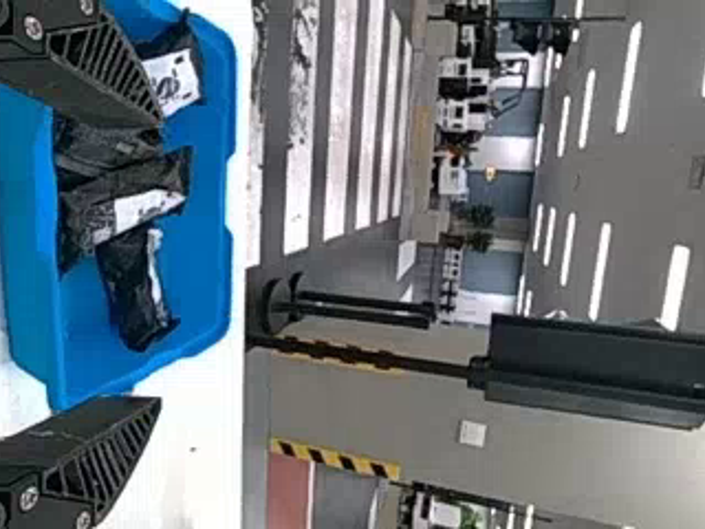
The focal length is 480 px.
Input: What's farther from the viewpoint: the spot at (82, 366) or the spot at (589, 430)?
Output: spot at (589, 430)
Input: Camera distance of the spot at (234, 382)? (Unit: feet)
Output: 2.4
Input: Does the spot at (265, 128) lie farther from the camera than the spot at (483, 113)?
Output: no
